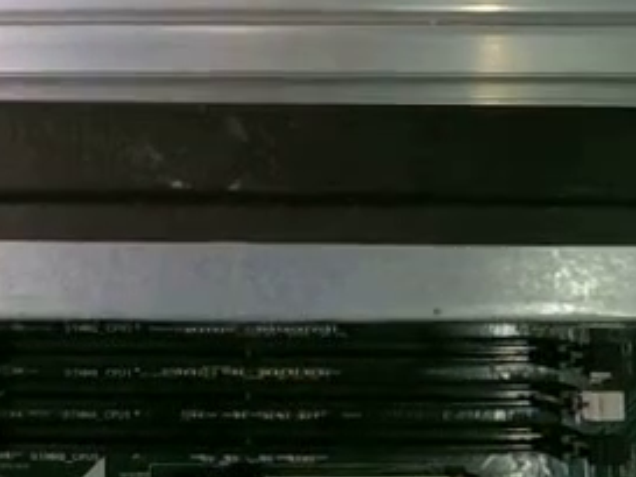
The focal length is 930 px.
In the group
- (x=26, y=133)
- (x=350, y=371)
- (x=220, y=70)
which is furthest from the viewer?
(x=220, y=70)

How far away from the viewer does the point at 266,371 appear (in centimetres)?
22.6

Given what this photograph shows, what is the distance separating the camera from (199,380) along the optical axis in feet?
0.734

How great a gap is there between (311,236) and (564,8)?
212 millimetres

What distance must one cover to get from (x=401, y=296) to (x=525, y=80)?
0.200m

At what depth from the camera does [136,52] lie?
0.819 feet

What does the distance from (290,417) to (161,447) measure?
31mm

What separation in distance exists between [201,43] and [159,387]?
0.095 m

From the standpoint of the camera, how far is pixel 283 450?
227 millimetres

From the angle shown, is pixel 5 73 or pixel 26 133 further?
pixel 5 73

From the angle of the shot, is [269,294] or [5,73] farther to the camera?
[5,73]

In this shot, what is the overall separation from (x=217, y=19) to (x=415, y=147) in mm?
185

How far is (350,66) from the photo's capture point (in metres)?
0.259

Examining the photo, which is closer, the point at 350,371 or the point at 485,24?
the point at 350,371

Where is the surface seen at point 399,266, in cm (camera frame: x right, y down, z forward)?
(0.7, 0.2, 8.1)

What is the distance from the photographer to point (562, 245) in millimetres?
83

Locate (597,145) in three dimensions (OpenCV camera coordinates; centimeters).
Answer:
(2.3, -0.8, 8.3)

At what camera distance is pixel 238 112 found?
78 millimetres

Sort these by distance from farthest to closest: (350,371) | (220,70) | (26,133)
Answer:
1. (220,70)
2. (350,371)
3. (26,133)

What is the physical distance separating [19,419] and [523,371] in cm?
12.0

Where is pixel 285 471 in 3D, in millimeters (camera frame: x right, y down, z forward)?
(-8, 55, 227)

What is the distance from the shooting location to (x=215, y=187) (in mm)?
77

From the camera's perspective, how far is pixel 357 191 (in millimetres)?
80
